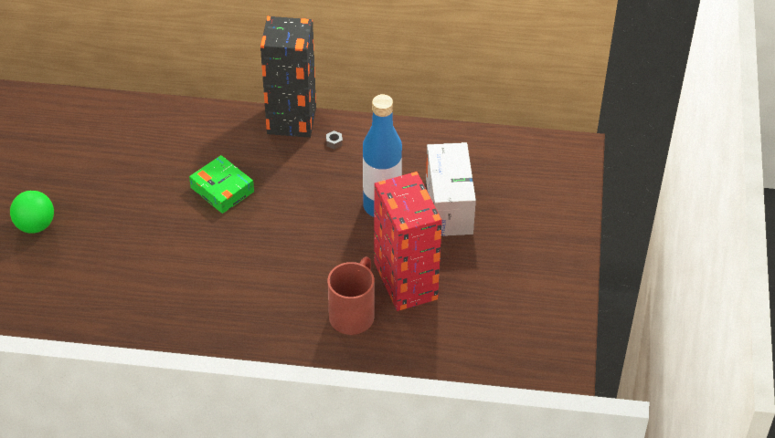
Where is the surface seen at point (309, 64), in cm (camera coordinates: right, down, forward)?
(-12.4, -24.7, 246.2)

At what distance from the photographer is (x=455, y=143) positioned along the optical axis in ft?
8.019

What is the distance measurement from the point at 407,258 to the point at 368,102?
2.694 feet

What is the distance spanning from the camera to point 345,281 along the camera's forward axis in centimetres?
230.4

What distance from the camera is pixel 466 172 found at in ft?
7.890

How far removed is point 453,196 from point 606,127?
1392 millimetres

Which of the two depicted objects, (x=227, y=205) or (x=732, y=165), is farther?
(x=227, y=205)

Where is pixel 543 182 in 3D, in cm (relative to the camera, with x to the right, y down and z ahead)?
(25.2, -6.0, 250.2)

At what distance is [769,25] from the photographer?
3190 mm

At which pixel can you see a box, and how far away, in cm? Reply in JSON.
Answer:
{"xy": [221, 183], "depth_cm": 245.6}

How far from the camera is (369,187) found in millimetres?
2403

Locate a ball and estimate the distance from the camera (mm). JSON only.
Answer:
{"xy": [31, 212], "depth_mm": 2375}

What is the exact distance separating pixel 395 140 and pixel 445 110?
0.673m

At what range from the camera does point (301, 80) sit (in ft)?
8.085

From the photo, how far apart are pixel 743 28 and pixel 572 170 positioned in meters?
0.643

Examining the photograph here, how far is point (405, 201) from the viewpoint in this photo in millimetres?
2224

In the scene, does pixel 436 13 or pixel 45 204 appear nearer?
pixel 45 204

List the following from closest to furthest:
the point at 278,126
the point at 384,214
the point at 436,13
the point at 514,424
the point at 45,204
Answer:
the point at 514,424, the point at 384,214, the point at 45,204, the point at 278,126, the point at 436,13

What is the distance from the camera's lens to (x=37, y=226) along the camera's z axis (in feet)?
7.837
